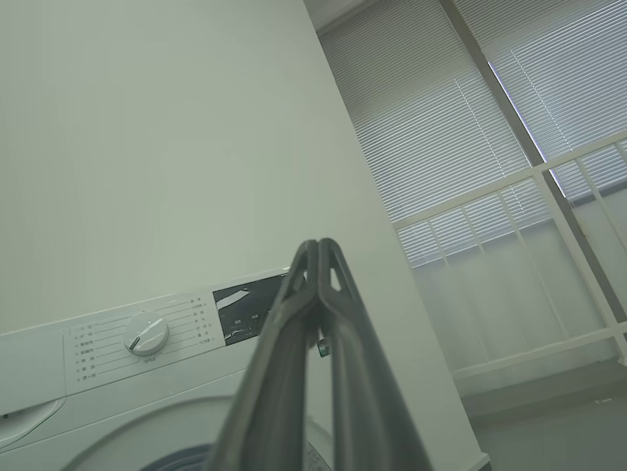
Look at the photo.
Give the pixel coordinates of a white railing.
<570, 216>
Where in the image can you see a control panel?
<145, 333>
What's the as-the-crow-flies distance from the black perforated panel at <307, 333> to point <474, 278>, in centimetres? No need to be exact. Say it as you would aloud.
Not in view.
